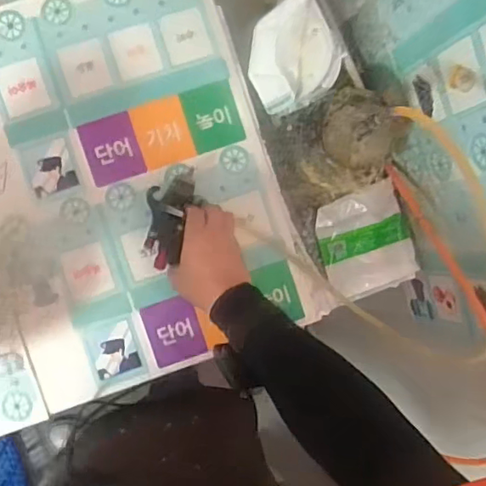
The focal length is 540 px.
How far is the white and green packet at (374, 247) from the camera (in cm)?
75.8
